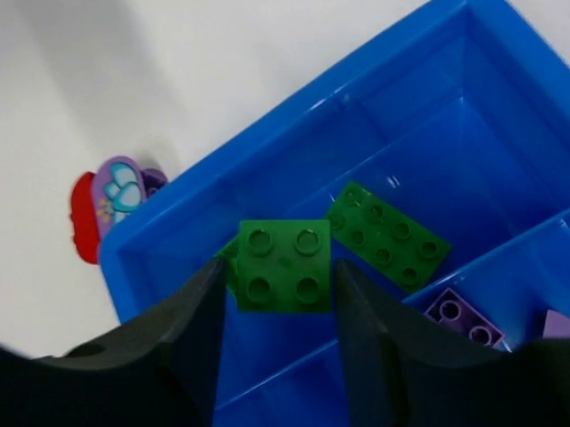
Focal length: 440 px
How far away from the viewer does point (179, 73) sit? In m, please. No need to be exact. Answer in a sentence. Seen from the camera, point (179, 73) lies at a depth of 0.31 m.
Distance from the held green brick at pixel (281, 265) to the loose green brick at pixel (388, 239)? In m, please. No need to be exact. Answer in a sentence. Going straight from the loose green brick at pixel (388, 239) to the held green brick at pixel (281, 265) covers 0.09 m.
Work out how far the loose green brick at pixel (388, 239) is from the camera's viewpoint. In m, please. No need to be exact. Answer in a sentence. The camera depth at the loose green brick at pixel (388, 239) is 0.22 m.
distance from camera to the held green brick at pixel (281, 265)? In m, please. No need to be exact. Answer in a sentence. From the viewpoint of this photo, the held green brick at pixel (281, 265) is 0.14 m away.
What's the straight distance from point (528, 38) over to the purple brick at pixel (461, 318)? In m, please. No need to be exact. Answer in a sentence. The actual distance between point (528, 38) and the purple brick at pixel (461, 318) is close to 0.12 m.
